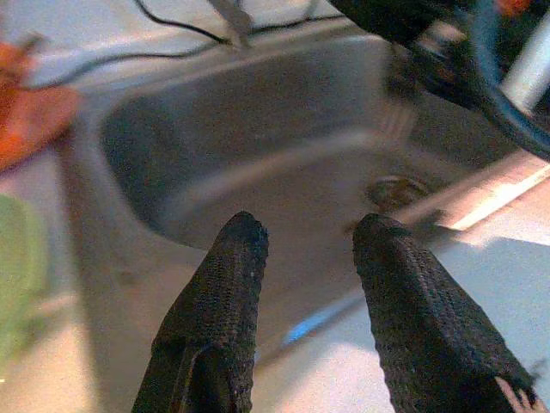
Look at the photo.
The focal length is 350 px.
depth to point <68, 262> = 181 millimetres.
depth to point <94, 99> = 390 millimetres.
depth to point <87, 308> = 156 millimetres.
